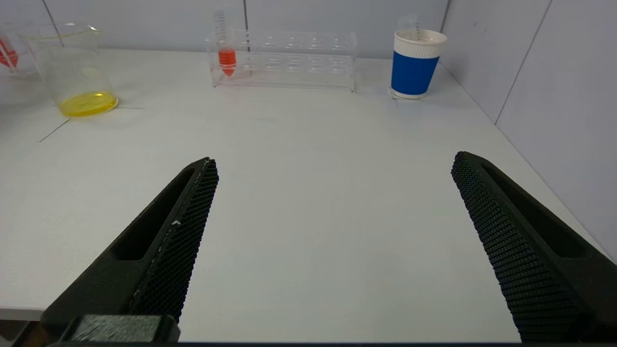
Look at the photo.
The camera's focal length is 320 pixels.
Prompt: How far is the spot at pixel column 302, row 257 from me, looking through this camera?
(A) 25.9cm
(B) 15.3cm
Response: A

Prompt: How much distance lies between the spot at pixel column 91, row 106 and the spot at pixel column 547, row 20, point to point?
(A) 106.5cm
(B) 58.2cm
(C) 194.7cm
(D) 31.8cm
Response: B

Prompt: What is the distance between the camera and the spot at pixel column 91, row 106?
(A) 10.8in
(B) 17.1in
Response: B

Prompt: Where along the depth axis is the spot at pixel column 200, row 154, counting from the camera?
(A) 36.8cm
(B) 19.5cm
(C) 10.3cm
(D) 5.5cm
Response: A

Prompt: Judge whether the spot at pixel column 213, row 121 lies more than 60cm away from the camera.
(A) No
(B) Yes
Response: A

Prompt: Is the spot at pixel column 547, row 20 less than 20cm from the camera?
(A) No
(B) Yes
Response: A

